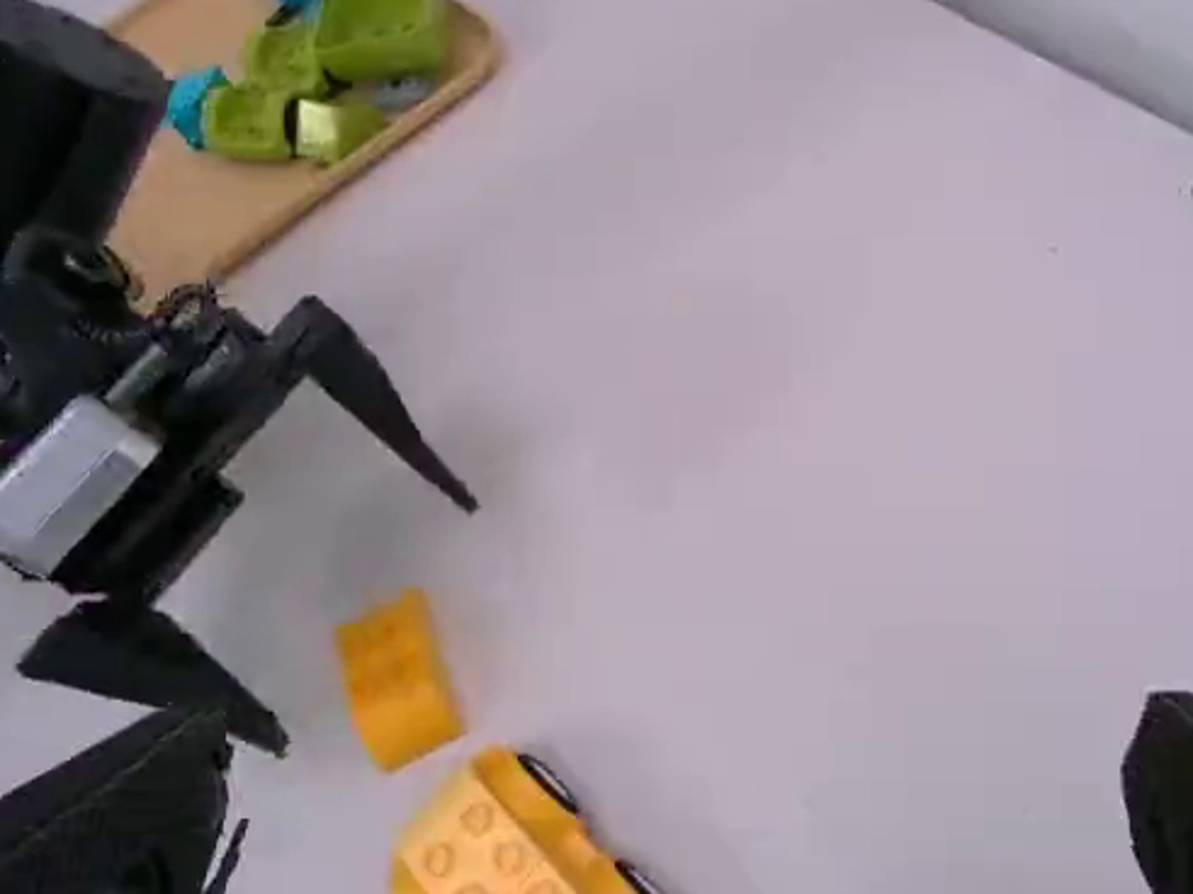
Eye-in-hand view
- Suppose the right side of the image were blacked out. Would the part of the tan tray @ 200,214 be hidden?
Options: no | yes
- no
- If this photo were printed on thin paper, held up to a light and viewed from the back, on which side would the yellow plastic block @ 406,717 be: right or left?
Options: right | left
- right
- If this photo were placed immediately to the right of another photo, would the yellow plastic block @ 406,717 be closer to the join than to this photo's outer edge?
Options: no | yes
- yes
